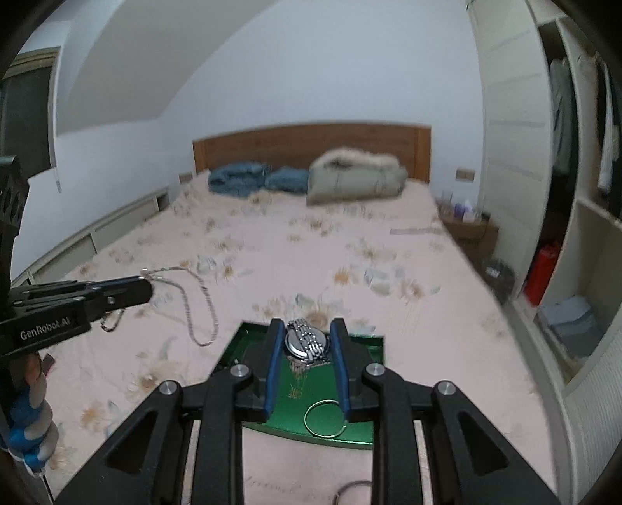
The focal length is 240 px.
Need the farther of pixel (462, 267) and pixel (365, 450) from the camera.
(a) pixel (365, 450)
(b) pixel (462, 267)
(b) pixel (462, 267)
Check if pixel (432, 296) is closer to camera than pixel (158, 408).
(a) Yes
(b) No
(b) No
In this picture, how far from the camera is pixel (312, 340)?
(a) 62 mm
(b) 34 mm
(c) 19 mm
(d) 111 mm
(d) 111 mm
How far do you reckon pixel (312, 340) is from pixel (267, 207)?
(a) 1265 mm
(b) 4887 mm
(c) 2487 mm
(a) 1265 mm
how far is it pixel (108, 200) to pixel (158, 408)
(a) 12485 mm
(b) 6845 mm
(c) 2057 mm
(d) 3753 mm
(c) 2057 mm
